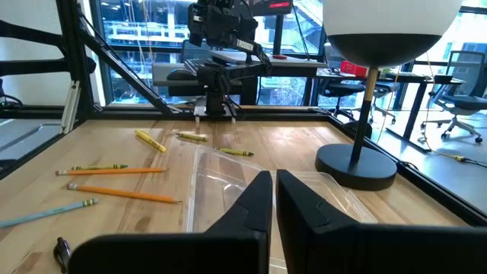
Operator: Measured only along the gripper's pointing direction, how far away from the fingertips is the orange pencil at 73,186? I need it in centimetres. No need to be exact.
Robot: About 24 centimetres along the axis.
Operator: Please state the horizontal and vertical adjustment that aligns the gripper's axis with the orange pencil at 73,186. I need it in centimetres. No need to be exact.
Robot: Shift 29 centimetres left and 16 centimetres down.
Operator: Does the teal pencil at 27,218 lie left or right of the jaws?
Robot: Confirmed: left.
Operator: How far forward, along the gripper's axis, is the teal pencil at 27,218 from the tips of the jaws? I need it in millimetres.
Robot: 168 millimetres along the approach axis.
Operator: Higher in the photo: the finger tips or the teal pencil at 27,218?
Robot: The finger tips are higher in the photo.
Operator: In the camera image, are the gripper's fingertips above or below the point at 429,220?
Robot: In the camera image, the gripper's fingertips are above the point at 429,220.
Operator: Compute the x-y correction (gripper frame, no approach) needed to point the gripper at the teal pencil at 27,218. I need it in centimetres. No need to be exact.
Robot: The gripper should go 30 centimetres left and 16 centimetres down.
